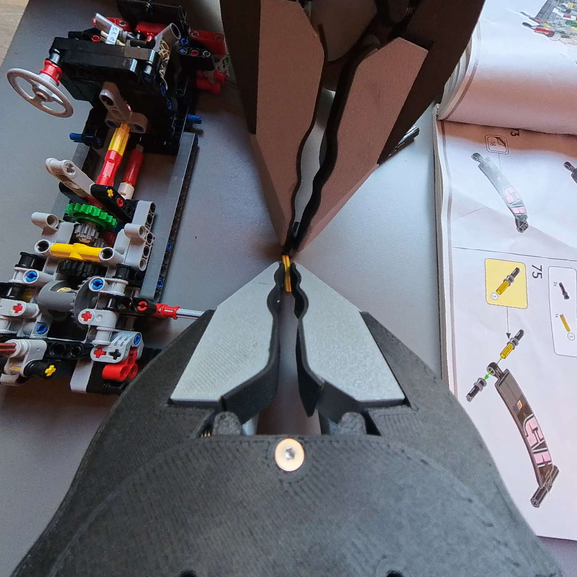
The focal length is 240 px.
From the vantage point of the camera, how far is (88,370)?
0.117 m

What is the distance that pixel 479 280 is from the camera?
0.154 m

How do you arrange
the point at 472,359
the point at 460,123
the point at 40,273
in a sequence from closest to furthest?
the point at 40,273, the point at 472,359, the point at 460,123

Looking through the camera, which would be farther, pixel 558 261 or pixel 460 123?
pixel 460 123

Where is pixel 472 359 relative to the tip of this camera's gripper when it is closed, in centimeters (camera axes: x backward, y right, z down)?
(0.9, 11.0, 5.6)

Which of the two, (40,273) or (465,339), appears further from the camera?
(465,339)

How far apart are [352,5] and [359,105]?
3.6cm

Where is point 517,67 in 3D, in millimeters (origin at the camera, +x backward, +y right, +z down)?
(-153, 145, -140)

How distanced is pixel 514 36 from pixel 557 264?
0.152 m

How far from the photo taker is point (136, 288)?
13.7 cm

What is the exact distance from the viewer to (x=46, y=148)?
0.167 m

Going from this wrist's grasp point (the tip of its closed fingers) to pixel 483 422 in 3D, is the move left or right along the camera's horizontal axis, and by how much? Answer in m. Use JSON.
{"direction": "right", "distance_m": 0.110}

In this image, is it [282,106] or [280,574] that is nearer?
[280,574]

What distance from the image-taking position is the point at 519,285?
0.155 meters

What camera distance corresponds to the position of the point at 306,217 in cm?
13.5

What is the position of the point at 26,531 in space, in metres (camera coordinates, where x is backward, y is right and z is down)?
(-0.117, -0.127, 0.118)

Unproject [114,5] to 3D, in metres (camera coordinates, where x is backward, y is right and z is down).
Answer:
(-0.201, -0.145, -0.235)

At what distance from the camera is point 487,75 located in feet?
0.511

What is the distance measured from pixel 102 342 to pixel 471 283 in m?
0.210

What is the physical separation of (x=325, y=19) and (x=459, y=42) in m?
0.053

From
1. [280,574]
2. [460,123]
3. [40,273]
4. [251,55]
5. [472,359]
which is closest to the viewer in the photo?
[280,574]

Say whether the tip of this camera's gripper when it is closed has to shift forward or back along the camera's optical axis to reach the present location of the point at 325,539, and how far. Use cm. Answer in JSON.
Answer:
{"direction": "back", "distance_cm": 11.3}

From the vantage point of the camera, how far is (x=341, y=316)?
3.67 inches

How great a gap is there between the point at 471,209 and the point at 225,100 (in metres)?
0.195

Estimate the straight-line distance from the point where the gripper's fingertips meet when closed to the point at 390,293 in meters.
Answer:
0.067

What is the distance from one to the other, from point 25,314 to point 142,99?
0.429 ft

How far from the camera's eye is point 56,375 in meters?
0.109
